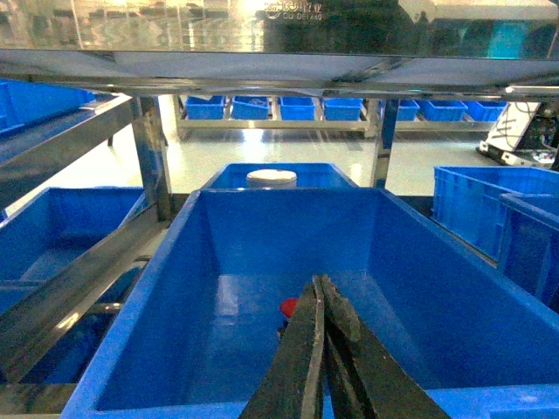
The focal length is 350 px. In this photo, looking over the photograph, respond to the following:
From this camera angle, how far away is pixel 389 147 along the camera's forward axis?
3.316 feet

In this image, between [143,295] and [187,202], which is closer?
[143,295]

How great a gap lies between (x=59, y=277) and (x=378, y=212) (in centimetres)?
55.3

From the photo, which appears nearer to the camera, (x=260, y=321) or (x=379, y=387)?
(x=379, y=387)

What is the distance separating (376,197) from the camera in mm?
653

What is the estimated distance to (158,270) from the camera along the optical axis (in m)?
0.34

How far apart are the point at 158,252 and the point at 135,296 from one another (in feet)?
0.29

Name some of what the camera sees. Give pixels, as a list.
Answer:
- red button (287, 306)

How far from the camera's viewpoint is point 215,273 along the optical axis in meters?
0.67

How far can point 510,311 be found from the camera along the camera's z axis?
0.32 meters

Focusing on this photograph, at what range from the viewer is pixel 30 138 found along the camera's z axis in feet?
1.92

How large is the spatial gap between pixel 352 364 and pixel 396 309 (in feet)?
1.74

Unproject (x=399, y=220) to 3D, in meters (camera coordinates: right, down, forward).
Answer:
(0.178, 0.004, 0.561)

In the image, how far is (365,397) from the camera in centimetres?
6.3

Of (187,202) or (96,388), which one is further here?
(187,202)

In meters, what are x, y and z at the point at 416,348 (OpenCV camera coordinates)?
(0.180, 0.184, 0.492)

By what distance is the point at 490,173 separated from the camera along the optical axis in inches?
43.69

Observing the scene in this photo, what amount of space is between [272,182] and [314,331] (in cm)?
89.8
